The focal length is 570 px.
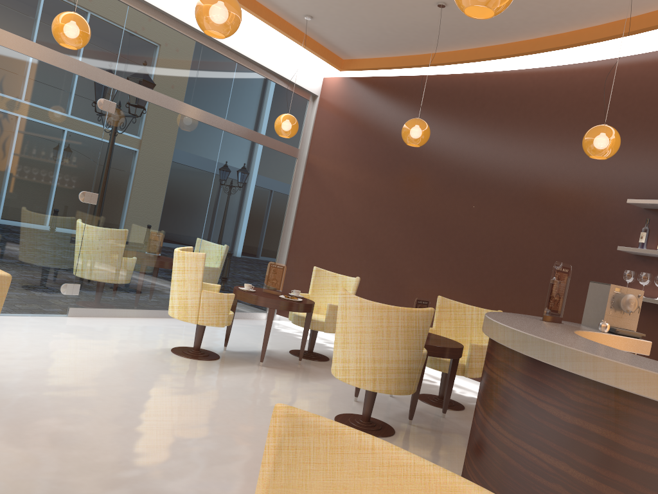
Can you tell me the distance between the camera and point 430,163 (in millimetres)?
7445

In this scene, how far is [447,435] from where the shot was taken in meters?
4.60

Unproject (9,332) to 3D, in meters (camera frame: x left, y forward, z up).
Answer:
(2.83, 5.05, -0.75)

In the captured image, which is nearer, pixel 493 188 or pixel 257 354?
pixel 257 354

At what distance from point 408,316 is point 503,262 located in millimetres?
2944

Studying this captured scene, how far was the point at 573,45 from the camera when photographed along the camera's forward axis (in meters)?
5.95

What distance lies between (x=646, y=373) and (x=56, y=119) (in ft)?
18.3

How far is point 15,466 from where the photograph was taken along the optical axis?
8.85 feet

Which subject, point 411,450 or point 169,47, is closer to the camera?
point 411,450

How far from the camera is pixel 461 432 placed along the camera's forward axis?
4.75 meters

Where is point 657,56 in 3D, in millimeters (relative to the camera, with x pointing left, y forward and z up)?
(-3195, 5551, 1856)

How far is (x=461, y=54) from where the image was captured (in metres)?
7.06

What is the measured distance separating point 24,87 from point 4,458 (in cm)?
389

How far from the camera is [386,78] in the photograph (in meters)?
8.05

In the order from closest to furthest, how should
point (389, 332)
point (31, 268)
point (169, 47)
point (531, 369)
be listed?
point (531, 369)
point (389, 332)
point (31, 268)
point (169, 47)

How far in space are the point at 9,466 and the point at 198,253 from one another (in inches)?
107

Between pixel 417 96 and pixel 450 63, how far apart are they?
66 cm

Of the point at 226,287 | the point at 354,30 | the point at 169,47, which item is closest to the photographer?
the point at 169,47

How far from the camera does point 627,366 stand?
7.15 ft

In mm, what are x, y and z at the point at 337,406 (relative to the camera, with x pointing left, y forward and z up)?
(-67, 4773, -1337)

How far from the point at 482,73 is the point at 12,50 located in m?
5.20

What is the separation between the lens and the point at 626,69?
5791mm

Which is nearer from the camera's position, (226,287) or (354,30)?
(354,30)
